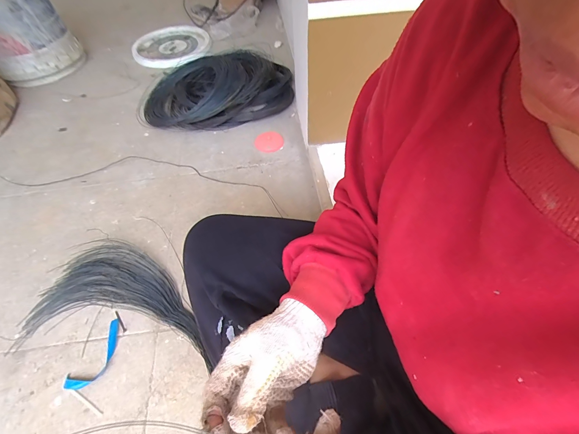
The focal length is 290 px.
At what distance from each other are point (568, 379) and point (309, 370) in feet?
0.682

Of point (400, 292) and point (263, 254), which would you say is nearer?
point (400, 292)

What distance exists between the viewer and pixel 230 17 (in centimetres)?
112.7

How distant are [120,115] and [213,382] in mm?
856

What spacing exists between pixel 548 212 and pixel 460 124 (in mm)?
74

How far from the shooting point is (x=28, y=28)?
0.788 m

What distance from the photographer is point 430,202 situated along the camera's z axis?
0.226 meters

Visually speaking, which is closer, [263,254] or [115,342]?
[263,254]

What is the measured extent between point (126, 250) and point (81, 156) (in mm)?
352

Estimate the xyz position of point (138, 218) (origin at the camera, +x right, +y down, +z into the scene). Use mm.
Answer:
(-343, 3, 649)

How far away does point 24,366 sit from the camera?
0.481 meters

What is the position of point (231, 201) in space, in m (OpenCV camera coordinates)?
(-0.136, -0.035, 0.673)

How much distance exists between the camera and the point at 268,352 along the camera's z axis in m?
0.257

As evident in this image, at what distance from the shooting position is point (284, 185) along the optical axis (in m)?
0.701

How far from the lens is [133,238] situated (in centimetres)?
61.6

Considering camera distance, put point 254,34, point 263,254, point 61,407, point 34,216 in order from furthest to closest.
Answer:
point 254,34
point 34,216
point 61,407
point 263,254

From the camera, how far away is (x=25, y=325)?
0.517 meters

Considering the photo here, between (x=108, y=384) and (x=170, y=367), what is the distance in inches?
3.92

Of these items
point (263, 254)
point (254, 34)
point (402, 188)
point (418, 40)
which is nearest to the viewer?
point (418, 40)

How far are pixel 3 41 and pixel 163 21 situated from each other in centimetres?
115.7

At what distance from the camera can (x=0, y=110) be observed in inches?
31.49

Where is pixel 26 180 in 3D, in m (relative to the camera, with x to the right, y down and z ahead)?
(-0.653, -0.090, 0.710)

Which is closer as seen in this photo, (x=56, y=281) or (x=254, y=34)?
(x=56, y=281)
